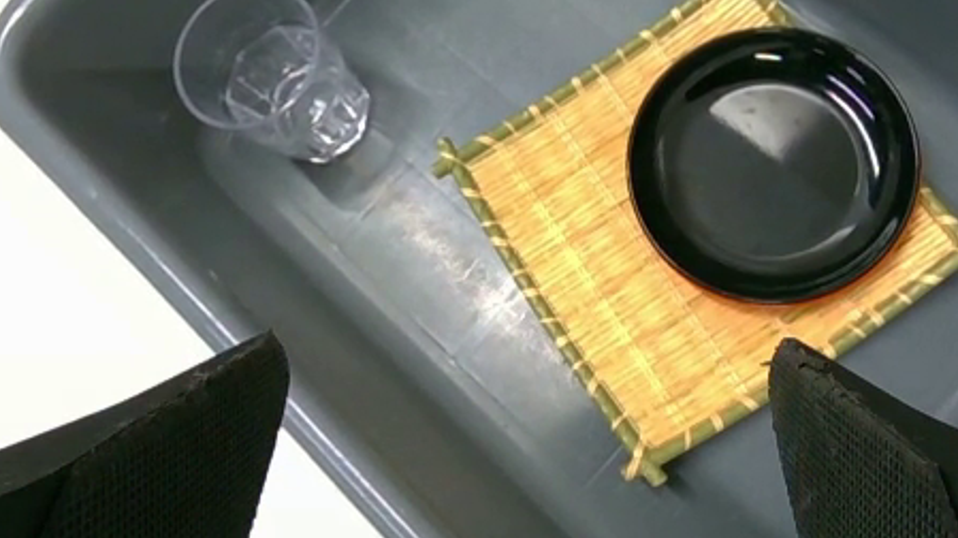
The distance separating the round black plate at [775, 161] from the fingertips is 13.3 in.
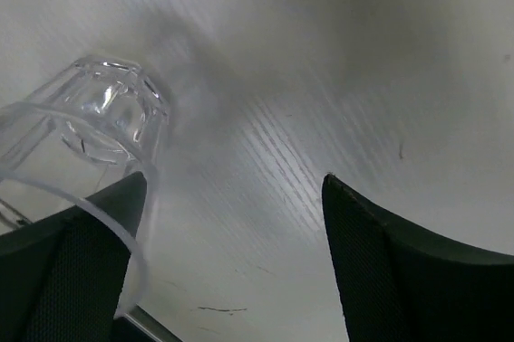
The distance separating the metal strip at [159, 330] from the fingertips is 9.5 in.
